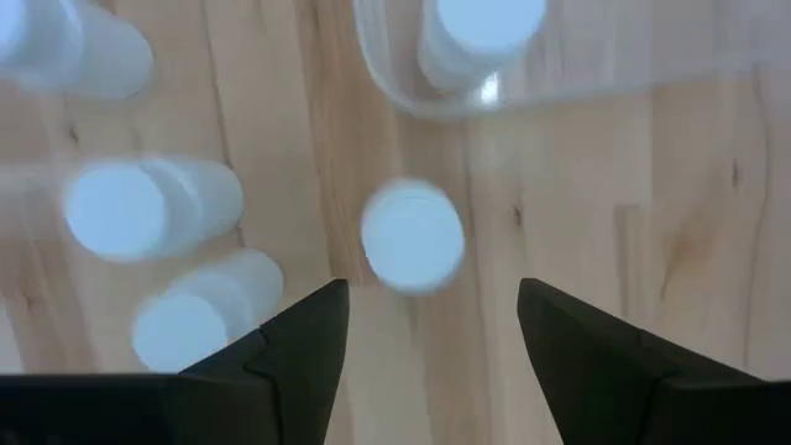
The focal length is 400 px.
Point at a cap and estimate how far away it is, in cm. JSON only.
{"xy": [413, 230], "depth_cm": 14.2}
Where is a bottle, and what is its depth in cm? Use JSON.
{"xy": [150, 205], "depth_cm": 13.9}
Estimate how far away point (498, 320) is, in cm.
22.1
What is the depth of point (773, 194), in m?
0.213
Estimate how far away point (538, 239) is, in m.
0.215
